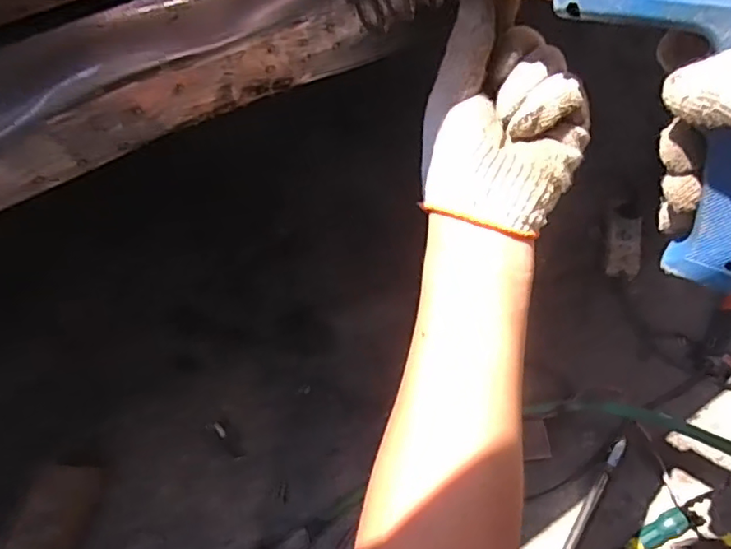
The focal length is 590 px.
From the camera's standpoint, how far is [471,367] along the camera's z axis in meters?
0.319

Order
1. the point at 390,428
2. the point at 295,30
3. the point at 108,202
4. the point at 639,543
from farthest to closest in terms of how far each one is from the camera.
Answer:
the point at 108,202 > the point at 639,543 > the point at 390,428 > the point at 295,30

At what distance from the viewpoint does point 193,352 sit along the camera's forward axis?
89.3cm

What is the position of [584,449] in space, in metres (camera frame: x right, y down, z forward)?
(0.305, 0.244, 0.775)

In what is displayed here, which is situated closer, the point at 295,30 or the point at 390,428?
the point at 295,30

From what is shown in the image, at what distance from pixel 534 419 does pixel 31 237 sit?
80.0cm

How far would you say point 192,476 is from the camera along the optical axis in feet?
2.763

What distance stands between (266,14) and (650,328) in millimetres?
822

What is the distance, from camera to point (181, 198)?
1.040 metres

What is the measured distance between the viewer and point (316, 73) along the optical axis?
1.086ft

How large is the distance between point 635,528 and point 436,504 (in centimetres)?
56.9

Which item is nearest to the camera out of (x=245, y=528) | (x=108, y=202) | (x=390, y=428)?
(x=390, y=428)

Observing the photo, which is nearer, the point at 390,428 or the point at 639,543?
the point at 390,428

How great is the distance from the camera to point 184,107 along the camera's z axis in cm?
29.3

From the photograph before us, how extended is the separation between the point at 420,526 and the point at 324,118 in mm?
898

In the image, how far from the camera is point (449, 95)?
330mm

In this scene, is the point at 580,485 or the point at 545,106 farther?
the point at 580,485

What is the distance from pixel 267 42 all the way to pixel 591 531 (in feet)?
2.302

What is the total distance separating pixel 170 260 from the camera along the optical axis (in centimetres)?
103.1

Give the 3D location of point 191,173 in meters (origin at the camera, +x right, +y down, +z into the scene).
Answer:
(-0.292, -0.169, 1.047)

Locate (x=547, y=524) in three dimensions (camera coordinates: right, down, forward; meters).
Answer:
(0.244, 0.335, 0.742)

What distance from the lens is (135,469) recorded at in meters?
0.835

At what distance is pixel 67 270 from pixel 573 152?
0.888 metres
